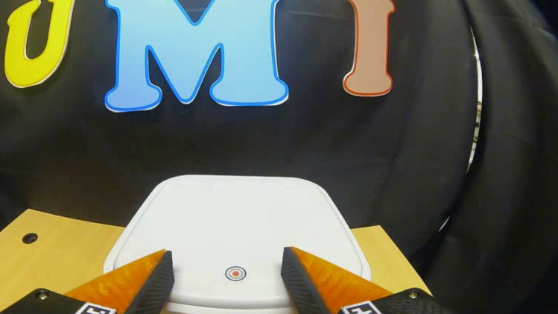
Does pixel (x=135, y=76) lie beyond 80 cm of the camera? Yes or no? no
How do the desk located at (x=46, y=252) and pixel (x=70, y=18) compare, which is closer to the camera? pixel (x=70, y=18)
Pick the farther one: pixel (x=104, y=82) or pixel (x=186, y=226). pixel (x=104, y=82)
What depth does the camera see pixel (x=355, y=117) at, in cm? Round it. 50
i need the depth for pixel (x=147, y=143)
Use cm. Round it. 41
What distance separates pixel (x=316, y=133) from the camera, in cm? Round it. 49
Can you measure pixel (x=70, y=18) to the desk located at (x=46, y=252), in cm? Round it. 61
